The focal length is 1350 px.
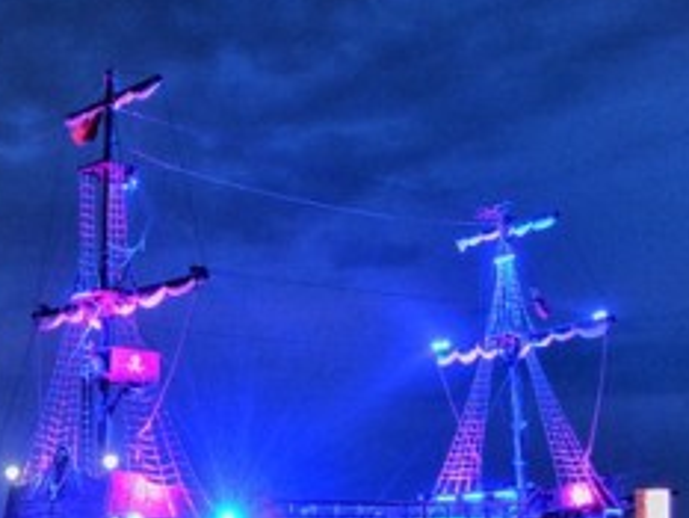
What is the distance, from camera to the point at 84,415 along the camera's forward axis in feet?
214

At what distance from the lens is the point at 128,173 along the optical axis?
66082 millimetres

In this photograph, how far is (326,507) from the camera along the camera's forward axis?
64.2 m

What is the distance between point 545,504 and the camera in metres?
75.7

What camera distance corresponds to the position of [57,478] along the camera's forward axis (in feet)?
205

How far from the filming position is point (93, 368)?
2489 inches

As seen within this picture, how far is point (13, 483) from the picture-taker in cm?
6600

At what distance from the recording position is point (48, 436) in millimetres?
67613

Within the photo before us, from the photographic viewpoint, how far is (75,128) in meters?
65.6

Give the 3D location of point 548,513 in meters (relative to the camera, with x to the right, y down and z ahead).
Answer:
(11.07, 14.01, 75.09)

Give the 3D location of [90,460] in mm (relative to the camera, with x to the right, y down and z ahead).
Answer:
(-11753, 9332, 61402)

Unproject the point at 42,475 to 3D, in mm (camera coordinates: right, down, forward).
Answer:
(-14542, 10452, 63847)
